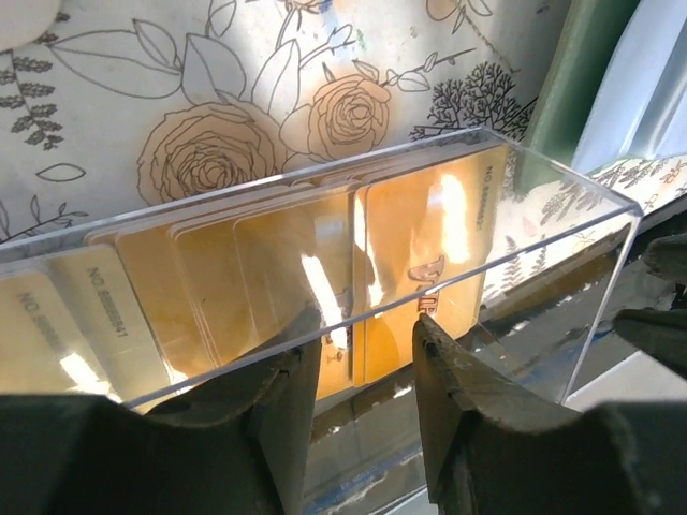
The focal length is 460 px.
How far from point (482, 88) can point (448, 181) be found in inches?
1.31

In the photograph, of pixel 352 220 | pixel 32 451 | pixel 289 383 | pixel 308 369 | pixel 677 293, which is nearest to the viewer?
pixel 32 451

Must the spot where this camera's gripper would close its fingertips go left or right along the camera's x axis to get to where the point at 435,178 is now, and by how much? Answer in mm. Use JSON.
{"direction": "right", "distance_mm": 23}

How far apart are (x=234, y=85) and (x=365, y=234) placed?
56mm

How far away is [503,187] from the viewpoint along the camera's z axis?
157 millimetres

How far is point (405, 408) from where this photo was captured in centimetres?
24.4

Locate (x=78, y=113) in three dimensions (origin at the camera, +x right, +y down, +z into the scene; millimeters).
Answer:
(-59, -32, 107)

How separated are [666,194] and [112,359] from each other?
0.895ft

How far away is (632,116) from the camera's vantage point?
0.581 feet

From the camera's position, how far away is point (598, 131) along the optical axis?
0.534 feet

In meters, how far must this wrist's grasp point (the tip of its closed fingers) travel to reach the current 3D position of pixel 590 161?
0.11

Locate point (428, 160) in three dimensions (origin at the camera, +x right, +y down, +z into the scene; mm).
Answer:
(28, -32, 149)

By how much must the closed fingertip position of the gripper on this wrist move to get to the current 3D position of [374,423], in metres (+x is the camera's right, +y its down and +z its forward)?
(0.009, 0.066, 0.089)

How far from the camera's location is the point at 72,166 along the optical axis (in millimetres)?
112

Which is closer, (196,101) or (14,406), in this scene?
(14,406)

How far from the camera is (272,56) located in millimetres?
117

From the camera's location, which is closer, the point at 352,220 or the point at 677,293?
the point at 352,220

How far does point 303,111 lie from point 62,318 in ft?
0.27

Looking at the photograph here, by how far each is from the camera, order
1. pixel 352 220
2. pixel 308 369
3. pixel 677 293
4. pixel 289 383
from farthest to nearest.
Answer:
pixel 677 293 → pixel 352 220 → pixel 308 369 → pixel 289 383

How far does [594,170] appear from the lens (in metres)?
0.18

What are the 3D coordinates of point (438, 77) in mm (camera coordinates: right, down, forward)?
(29, -55, 141)

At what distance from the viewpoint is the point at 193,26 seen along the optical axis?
0.11 m

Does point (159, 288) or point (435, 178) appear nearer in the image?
point (159, 288)

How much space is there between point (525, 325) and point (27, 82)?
237mm

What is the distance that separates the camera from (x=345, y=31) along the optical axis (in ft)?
0.40

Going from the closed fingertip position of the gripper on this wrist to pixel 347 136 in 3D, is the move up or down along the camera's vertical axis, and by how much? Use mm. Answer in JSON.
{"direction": "up", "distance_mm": 56}

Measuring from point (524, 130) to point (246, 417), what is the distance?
148 mm
